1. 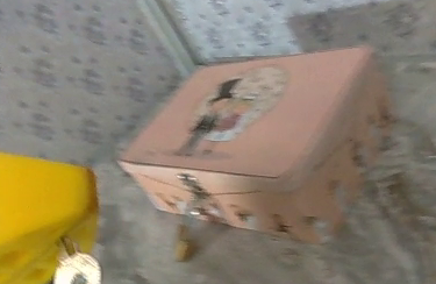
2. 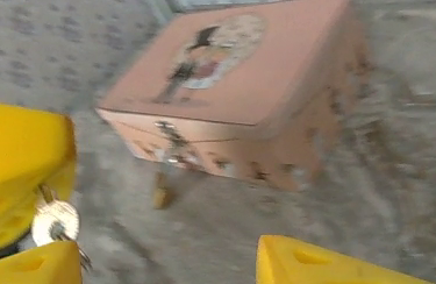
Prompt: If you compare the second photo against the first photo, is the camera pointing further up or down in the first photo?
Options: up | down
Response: up

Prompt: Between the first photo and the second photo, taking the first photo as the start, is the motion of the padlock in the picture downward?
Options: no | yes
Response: no

